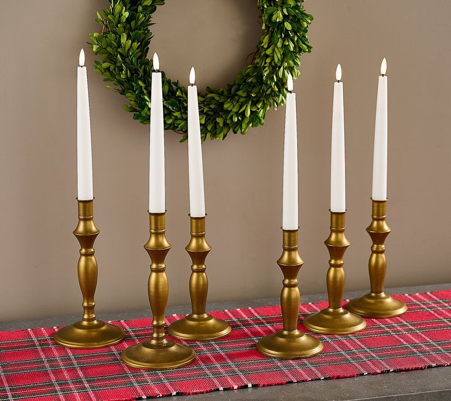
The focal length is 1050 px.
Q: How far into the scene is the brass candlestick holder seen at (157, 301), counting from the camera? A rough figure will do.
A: 1.6 meters
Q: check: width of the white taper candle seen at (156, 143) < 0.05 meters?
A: yes
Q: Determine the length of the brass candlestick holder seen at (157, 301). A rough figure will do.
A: 0.2 meters
